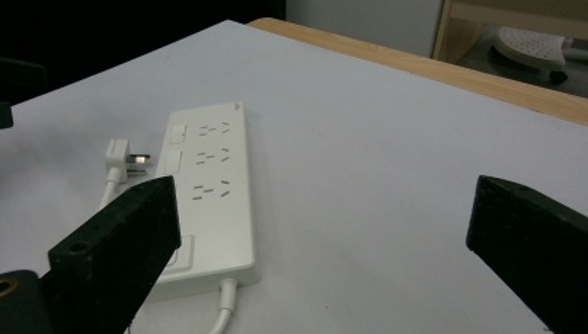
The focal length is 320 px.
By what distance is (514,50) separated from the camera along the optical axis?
1477 millimetres

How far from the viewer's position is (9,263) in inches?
10.21

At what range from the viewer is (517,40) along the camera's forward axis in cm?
153.5

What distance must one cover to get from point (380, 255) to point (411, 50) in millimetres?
1436

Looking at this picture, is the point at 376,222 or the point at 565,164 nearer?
the point at 376,222

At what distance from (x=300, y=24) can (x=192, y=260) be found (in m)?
1.701

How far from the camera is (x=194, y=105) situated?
415 mm

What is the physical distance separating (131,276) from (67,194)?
306 mm

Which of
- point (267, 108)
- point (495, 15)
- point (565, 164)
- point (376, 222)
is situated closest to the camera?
point (376, 222)

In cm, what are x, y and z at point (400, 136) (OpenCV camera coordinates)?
(11.3, -3.2, 33.5)

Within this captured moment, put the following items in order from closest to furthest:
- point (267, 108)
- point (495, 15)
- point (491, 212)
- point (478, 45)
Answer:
point (491, 212) < point (267, 108) < point (495, 15) < point (478, 45)

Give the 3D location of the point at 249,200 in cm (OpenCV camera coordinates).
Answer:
(-3.6, 2.7, 25.6)

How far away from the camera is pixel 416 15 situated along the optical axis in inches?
53.12

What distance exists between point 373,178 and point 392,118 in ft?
0.325

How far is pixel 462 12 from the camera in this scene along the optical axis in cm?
125.9

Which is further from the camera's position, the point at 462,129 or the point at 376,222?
the point at 462,129

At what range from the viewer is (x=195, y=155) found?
0.303 metres

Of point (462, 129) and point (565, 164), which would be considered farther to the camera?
point (462, 129)

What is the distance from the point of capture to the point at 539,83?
1409 millimetres

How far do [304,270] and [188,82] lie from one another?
0.346m

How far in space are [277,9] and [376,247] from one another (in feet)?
4.821

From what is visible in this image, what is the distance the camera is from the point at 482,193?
0.090 m

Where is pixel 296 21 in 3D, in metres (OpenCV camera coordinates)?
(0.012, -0.789, 1.706)
